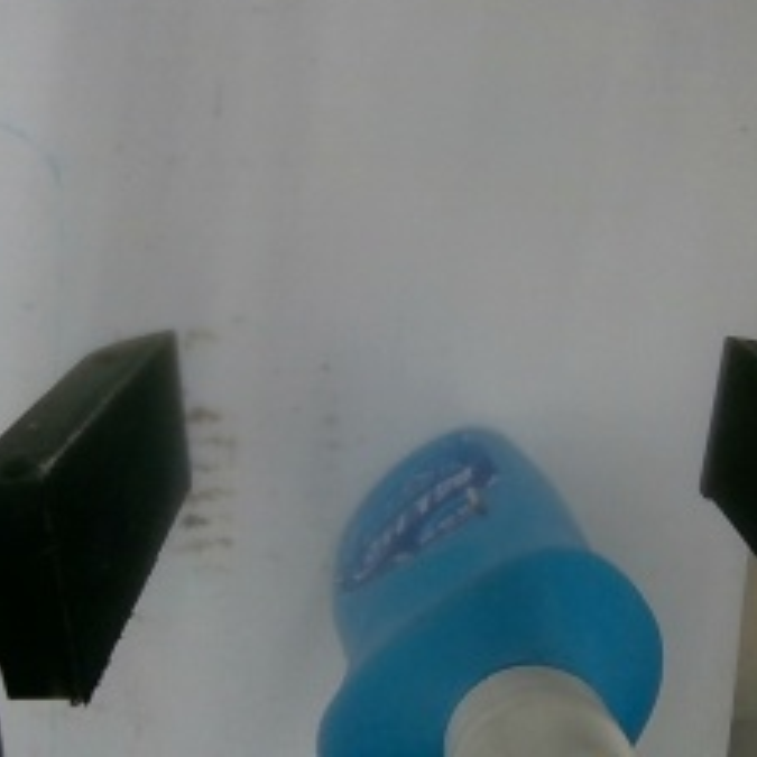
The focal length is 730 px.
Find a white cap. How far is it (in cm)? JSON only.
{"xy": [529, 714], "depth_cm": 12.6}
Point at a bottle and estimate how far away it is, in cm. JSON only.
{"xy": [499, 634], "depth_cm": 14.6}
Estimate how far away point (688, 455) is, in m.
0.310
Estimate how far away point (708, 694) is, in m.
0.318
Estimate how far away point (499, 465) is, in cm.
23.7
